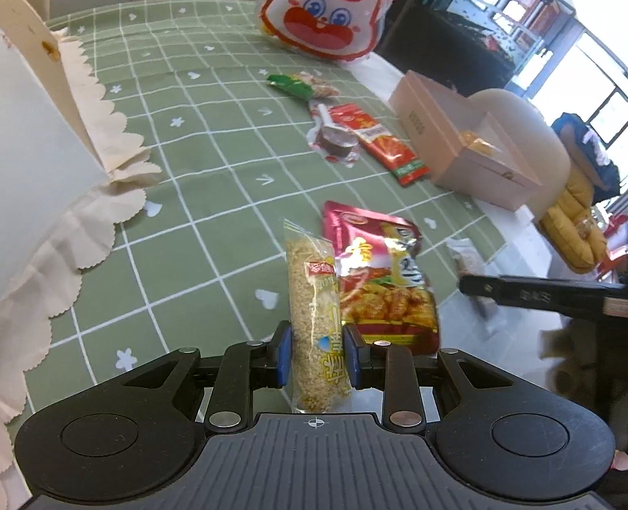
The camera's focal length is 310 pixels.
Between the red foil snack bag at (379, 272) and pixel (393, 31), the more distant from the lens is pixel (393, 31).
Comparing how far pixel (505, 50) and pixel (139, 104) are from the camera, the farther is pixel (505, 50).
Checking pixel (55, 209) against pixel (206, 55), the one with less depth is pixel (55, 209).
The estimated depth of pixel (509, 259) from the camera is 0.34 m.
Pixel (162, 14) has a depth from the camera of 0.38 m.
